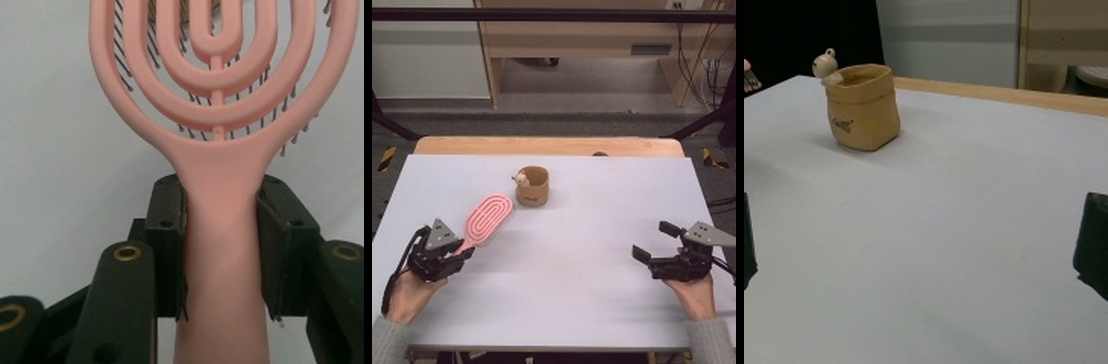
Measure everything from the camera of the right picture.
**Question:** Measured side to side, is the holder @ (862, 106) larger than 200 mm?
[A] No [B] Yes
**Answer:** [A]

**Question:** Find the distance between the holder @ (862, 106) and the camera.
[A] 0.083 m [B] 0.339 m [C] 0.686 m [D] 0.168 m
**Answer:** [B]

